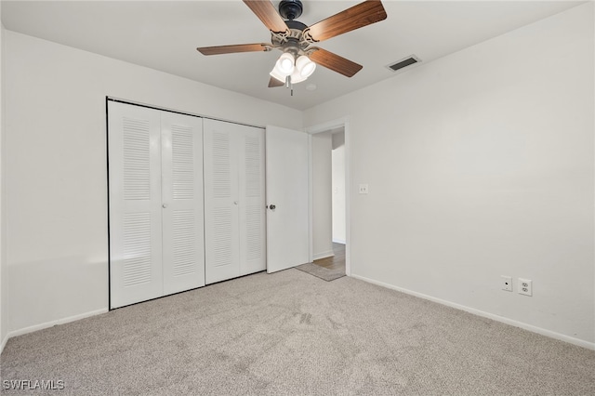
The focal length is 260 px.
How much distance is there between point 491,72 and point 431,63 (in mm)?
546

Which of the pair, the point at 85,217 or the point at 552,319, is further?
the point at 85,217

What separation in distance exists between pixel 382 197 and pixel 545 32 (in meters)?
1.83

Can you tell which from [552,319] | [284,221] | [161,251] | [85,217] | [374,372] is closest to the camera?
[374,372]

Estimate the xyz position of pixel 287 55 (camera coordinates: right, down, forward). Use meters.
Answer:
(-0.06, -0.95, 1.74)

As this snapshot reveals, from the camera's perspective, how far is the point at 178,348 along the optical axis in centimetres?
184

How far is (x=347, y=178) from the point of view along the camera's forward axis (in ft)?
11.1

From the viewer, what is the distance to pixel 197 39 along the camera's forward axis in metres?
2.15

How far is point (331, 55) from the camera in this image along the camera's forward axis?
5.96 feet

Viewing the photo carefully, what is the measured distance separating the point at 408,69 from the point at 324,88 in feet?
3.09

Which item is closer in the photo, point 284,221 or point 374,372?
point 374,372

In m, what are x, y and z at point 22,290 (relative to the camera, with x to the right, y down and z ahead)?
(-2.14, 0.72, 2.05)

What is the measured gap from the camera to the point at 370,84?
308 cm

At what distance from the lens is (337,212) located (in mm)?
5805

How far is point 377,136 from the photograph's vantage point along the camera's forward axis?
3051 millimetres

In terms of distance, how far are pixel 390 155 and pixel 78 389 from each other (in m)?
3.10

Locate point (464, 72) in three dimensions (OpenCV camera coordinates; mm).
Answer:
(1487, -1123, 2340)

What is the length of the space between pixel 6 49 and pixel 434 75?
3.58 metres

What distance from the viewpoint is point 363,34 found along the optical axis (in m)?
2.09

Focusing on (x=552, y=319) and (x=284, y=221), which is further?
(x=284, y=221)

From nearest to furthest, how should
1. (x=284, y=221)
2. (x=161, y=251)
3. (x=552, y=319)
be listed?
(x=552, y=319) → (x=161, y=251) → (x=284, y=221)

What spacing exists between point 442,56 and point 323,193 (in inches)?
94.0

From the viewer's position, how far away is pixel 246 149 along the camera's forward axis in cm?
341
